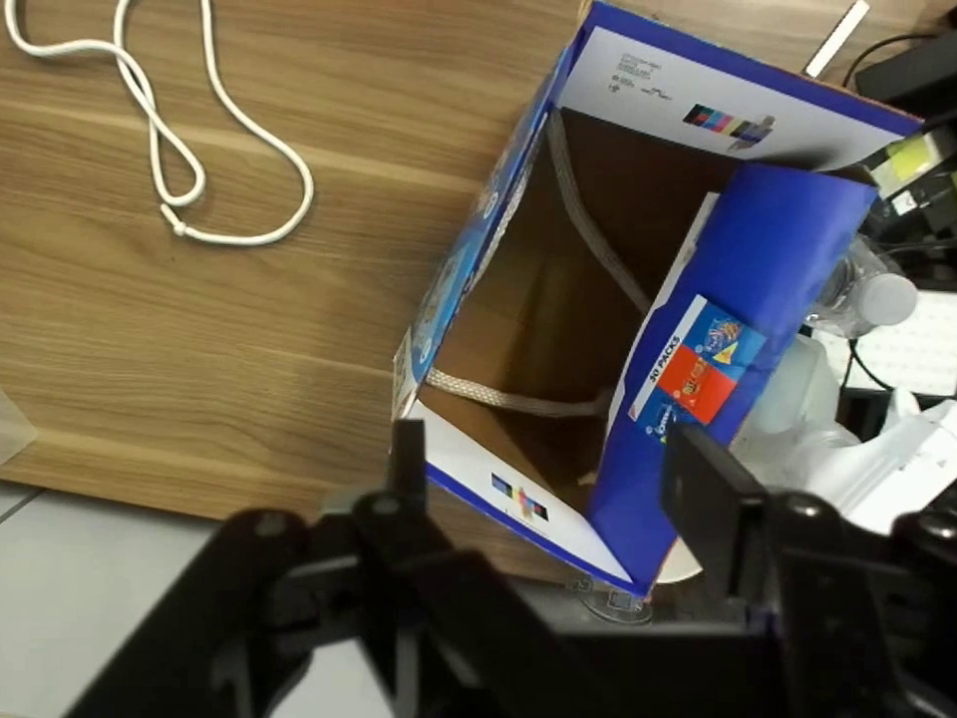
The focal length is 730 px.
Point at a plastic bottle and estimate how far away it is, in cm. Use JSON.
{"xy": [865, 300], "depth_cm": 39.3}
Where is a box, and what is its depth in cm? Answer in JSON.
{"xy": [702, 133], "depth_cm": 37.5}
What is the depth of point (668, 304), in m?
0.419
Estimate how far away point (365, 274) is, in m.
0.596
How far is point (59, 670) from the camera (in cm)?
46.8
